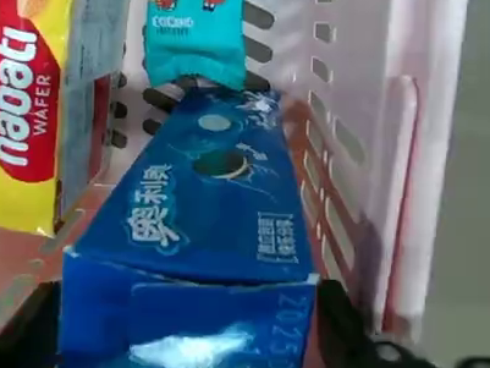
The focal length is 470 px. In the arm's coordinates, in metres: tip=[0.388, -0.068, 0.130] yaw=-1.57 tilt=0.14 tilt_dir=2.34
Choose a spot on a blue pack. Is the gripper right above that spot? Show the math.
Blue pack: at (181, 352)
Going straight down, the gripper lands at: (194, 287)
Gap right in the picture ~ 0.005 m (measured in the arm's xy plane; from this camera angle, the point appears left of the landing spot)
Gap up in the picture ~ 0.016 m (measured in the arm's xy plane; from this camera angle, the point appears below the landing spot)
Picture right, in the arm's axes = (cos(yaw), sin(yaw)) = (cos(-1.57), sin(-1.57)) = (0.001, -1.000)
Picture up, in the arm's axes = (-sin(yaw), cos(yaw)) = (1.000, 0.001)
Move = gap right * picture right + gap up * picture up = 0.005 * (0.001, -1.000) + 0.016 * (1.000, 0.001) = (0.016, -0.005) m
New position = tip + move = (0.388, -0.068) + (0.016, -0.005) = (0.404, -0.073) m
Length of the move = sqrt(0.016**2 + (-0.005)**2) = 0.017 m
Lined up (within 0.02 m)? 0.017 < 0.02, so yes
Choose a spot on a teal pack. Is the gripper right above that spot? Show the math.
Teal pack: at (198, 9)
Going straight down, the gripper lands at: (194, 287)
Gap right in the picture ~ -0.011 m
Gap up in the picture ~ 0.092 m
Picture right, in the arm's axes = (cos(yaw), sin(yaw)) = (cos(-1.57), sin(-1.57)) = (0.001, -1.000)
Picture up, in the arm's axes = (-sin(yaw), cos(yaw)) = (1.000, 0.001)
Move = gap right * picture right + gap up * picture up = -0.011 * (0.001, -1.000) + 0.092 * (1.000, 0.001) = (0.092, 0.011) m
New position = tip + move = (0.388, -0.068) + (0.092, 0.011) = (0.480, -0.057) m
Length of the move = sqrt(0.092**2 + 0.011**2) = 0.093 m
Lined up (within 0.02 m)? 0.093 >= 0.02, so no
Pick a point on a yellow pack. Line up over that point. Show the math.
Yellow pack: at (25, 89)
Going straight down, the gripper lands at: (194, 287)
Gap right in the picture ~ -0.069 m
Gap up in the picture ~ 0.061 m
Picture right, in the arm's axes = (cos(yaw), sin(yaw)) = (cos(-1.57), sin(-1.57)) = (0.001, -1.000)
Picture up, in the arm's axes = (-sin(yaw), cos(yaw)) = (1.000, 0.001)
Move = gap right * picture right + gap up * picture up = -0.069 * (0.001, -1.000) + 0.061 * (1.000, 0.001) = (0.061, 0.069) m
New position = tip + move = (0.388, -0.068) + (0.061, 0.069) = (0.449, 0.001) m
Length of the move = sqrt(0.061**2 + 0.069**2) = 0.092 m
Lined up to begin with (within 0.02 m)? 0.092 >= 0.02, so no
